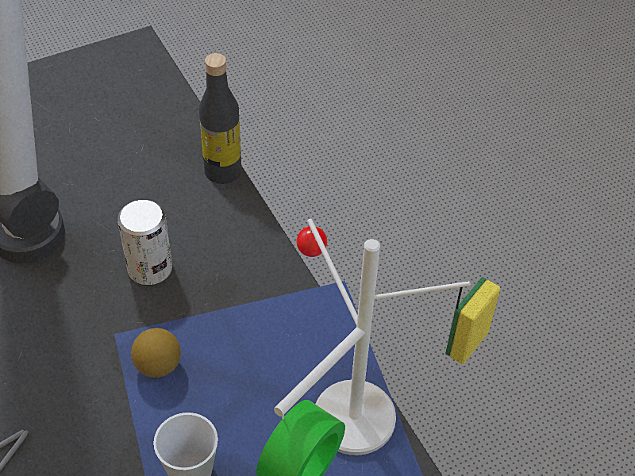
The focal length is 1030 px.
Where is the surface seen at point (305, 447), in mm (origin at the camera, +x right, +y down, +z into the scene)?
(-13, 226, 1117)

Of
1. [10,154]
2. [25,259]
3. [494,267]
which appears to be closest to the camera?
[10,154]

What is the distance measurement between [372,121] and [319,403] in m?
1.487

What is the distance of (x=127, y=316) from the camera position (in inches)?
58.17

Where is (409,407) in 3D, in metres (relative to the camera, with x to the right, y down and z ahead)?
(0.198, 0.362, 2.209)

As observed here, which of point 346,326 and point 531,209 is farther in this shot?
point 531,209

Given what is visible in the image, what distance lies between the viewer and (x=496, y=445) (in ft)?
7.074

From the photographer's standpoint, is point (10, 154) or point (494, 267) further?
point (494, 267)

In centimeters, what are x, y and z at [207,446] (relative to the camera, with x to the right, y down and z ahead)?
(-14.0, 26.5, 131.3)

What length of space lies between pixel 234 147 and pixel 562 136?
4.569 ft

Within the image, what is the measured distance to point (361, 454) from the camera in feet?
4.420

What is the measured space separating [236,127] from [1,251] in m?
0.393

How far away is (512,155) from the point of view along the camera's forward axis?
2691mm

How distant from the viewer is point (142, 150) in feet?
5.536

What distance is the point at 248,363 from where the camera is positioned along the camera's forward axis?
4.697ft

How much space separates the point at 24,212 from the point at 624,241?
1.571 meters

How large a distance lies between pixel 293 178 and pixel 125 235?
121.9 cm

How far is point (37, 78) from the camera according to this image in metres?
1.791

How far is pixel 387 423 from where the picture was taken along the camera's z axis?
1.362 metres

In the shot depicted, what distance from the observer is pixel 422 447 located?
135.7cm

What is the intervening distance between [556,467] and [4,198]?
1267mm

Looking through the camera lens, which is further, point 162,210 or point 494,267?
point 494,267

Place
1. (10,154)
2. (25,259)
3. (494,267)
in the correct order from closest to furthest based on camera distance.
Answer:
1. (10,154)
2. (25,259)
3. (494,267)
